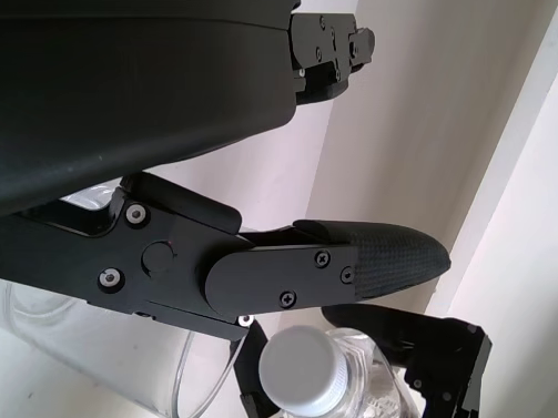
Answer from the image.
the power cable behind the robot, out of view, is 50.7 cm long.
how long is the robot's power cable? the power cable is 50.7 cm long.
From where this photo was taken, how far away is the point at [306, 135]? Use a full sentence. The point at [306, 135] has a depth from the camera of 454 millimetres.
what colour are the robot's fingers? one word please black
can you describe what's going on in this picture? a black robotic hand with jointed fingers and visible screws takes up much of the view. near the bottom there's a clear bottle with its top pointing towards the camera, close to the fingers. the background is mostly pale, plain surfaces.
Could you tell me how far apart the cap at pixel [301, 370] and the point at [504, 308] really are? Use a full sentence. Measured in 3D, the distance from the cap at pixel [301, 370] to the point at [504, 308] is 426 millimetres.
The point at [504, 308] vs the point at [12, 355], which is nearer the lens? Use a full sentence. Of the point at [12, 355] and the point at [504, 308], the one nearer the lens is the point at [12, 355].
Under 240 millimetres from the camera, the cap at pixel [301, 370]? yes
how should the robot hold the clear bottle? grip it gently but firmly around the body so the thin clear sides don't get crushed.
